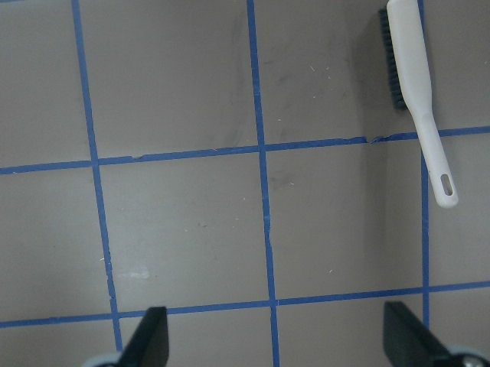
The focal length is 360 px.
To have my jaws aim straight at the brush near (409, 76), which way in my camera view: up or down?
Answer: up
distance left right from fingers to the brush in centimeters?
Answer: 19.4 centimeters right
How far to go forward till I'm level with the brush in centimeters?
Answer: 31.5 centimeters
